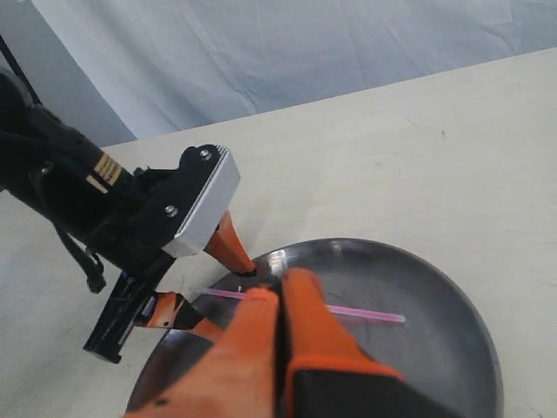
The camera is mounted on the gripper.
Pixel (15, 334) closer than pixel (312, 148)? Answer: Yes.
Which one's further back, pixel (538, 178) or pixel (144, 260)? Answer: Pixel (538, 178).
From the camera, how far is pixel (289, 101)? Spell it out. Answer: Ninety centimetres.
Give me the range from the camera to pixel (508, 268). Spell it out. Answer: Thirty-three centimetres.
